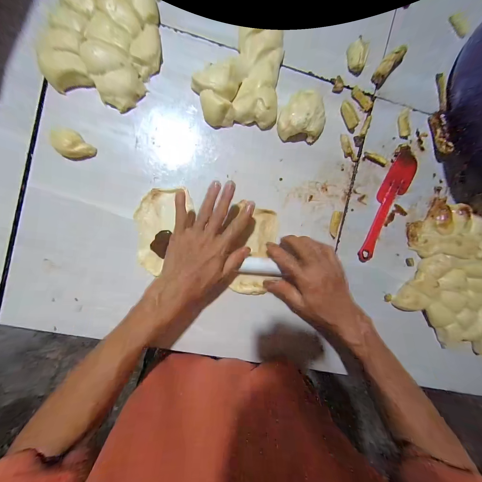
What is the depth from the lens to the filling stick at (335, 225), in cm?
36.6
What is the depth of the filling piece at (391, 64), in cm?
34.9
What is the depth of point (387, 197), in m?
0.368
